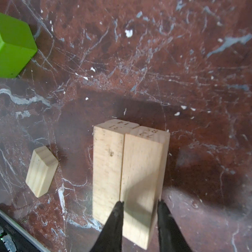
Q: Relative to the claw's center line in the wrist camera, how far up or down is the top block at (145, 174)?
(1) down: 0.9 in (2) up: 0.9 in
A: 2
Q: How far is the top block at (145, 174) laterally from where the fingertips are? Answer in inches.
A: right: 0.2 in
